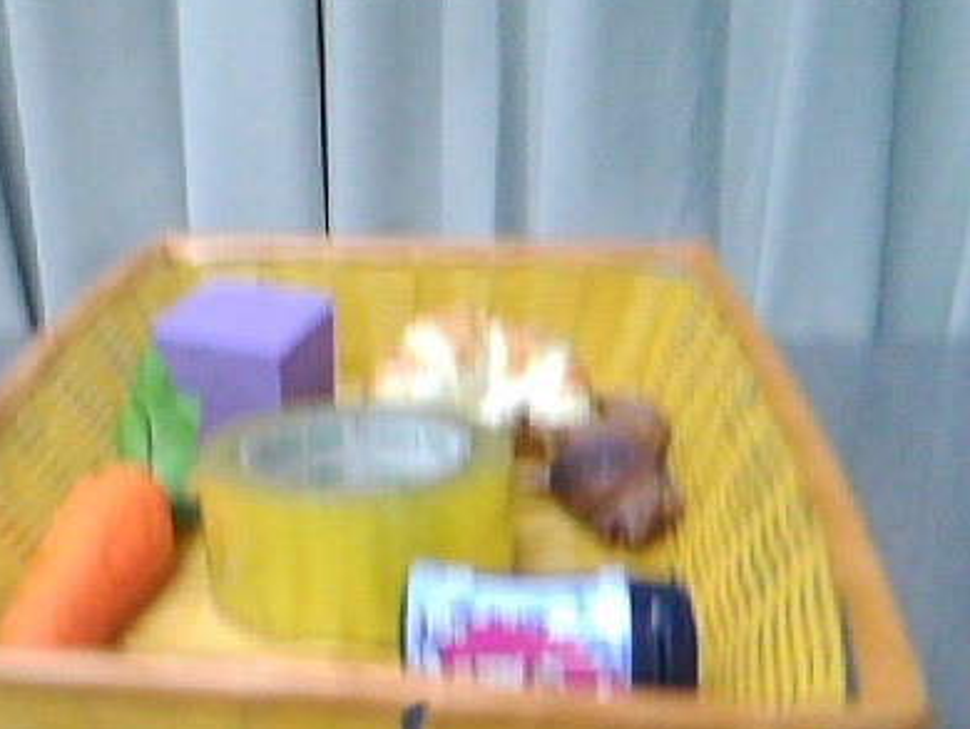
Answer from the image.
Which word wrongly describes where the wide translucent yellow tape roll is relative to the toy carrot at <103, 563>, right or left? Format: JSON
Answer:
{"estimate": "left"}
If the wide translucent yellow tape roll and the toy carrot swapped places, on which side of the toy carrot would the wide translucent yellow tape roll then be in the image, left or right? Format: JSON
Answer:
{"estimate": "left"}
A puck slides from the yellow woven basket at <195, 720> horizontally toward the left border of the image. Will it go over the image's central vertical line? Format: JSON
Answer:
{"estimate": "no"}
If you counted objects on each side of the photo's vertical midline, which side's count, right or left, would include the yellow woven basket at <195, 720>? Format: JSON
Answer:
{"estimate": "left"}
